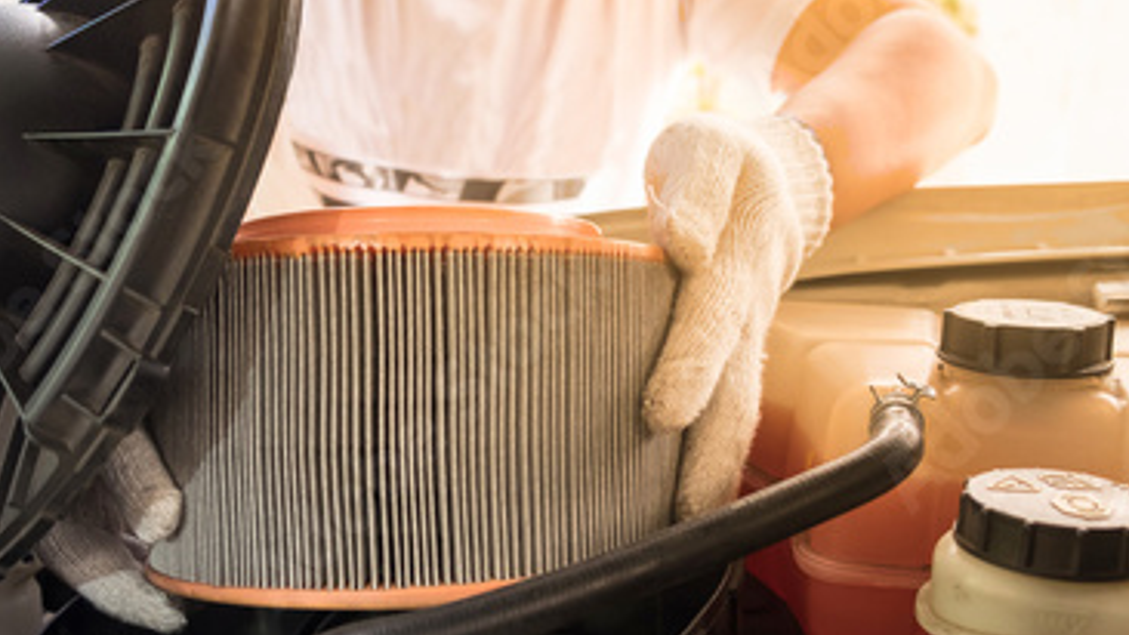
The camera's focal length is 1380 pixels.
<question>The reservoir cap at (x=1059, y=525) — depth? Tell me briefly.</question>
<answer>54 cm or so.</answer>
<question>Looking at this photo, what's the depth of the orange filter rim at (x=427, y=232)? Tell me briefly.</question>
<answer>58 cm, roughly.</answer>
<question>Estimate the camera's range to the cylindrical air filter at (x=414, y=405). Tell me briefly.</question>
<answer>Roughly 59 cm.</answer>
<question>How far is the white work glove at (x=726, y=278) from where the picture was taken? Tell me briefly.</question>
<answer>It's 65 cm away.</answer>
<question>Compared with the point at (x=707, y=463), is the point at (x=319, y=294) closer to the camera?</question>
<answer>Yes.</answer>
